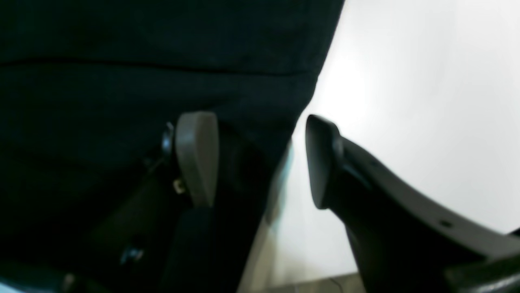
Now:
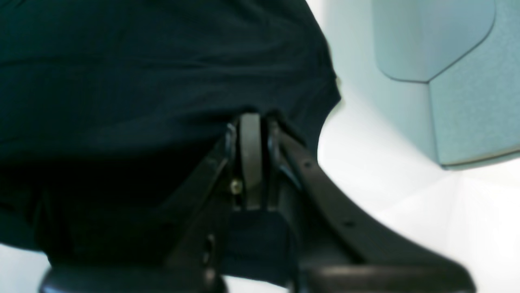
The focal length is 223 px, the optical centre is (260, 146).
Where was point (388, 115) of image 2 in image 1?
out of view
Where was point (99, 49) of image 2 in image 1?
out of view
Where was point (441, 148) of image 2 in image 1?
out of view
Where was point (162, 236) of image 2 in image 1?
on the gripper
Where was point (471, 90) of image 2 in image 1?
out of view
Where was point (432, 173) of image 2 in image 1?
out of view
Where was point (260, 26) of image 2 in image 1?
out of view
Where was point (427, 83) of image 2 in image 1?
out of view
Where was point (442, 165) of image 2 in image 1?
out of view
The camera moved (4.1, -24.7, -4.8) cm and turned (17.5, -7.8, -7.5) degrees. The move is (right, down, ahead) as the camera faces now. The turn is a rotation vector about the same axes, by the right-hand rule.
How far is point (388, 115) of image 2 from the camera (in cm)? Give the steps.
Match in image 1: out of view, so can't triangulate
Depth: about 25.4 cm
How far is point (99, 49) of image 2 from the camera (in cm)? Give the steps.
Match in image 1: out of view, so can't triangulate
Depth: about 25.7 cm
